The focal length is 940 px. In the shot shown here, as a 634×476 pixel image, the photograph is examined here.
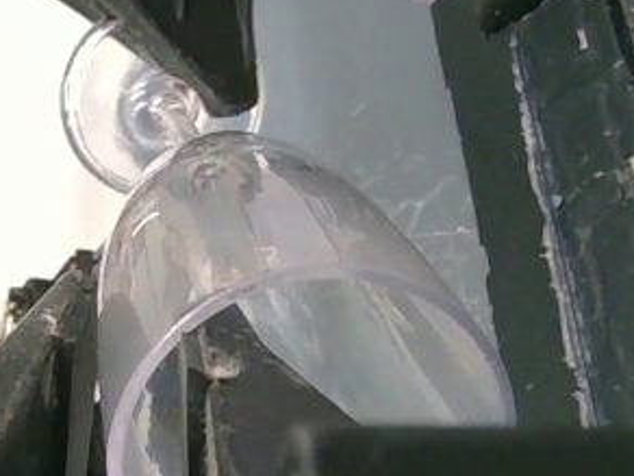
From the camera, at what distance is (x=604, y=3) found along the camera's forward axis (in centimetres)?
49.3

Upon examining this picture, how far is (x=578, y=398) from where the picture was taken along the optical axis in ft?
1.551

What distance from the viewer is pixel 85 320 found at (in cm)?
12.0

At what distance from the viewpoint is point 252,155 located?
5.85 inches

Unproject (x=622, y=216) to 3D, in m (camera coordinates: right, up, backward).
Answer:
(0.142, 0.011, -0.469)

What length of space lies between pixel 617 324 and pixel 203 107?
0.823ft

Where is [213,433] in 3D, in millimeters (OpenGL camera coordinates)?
(-9, -17, -83)

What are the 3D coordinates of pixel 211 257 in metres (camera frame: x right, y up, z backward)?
(-0.014, -0.002, -0.123)

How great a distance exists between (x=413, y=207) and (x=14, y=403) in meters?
0.536

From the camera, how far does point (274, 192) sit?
13.6 centimetres

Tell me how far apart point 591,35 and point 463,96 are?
97 mm

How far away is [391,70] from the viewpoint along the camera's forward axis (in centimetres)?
65.3

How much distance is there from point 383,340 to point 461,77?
1.546ft

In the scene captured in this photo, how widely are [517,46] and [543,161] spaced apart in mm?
73

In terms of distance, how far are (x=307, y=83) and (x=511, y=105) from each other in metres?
0.256

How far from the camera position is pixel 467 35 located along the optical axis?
58.3cm

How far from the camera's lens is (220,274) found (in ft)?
0.389

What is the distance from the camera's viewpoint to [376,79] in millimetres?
671
